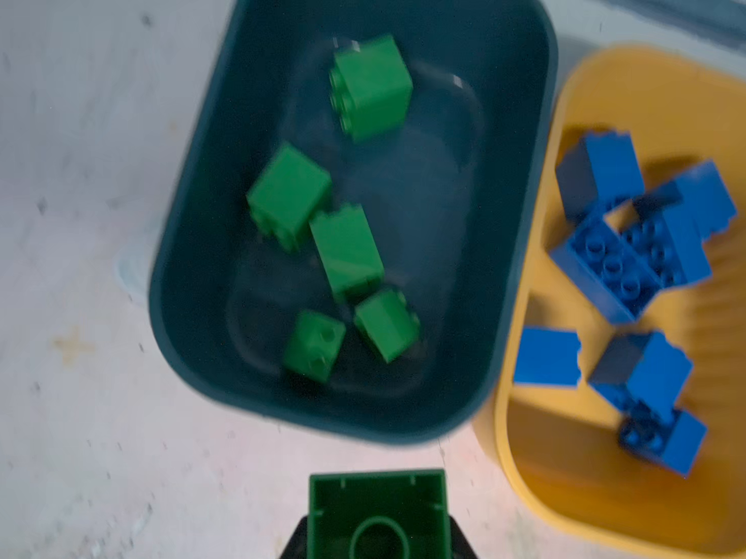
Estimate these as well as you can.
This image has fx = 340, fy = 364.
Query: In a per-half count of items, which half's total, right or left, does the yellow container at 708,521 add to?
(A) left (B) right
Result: B
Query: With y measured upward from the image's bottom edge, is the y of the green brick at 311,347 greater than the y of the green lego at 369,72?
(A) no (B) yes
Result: A
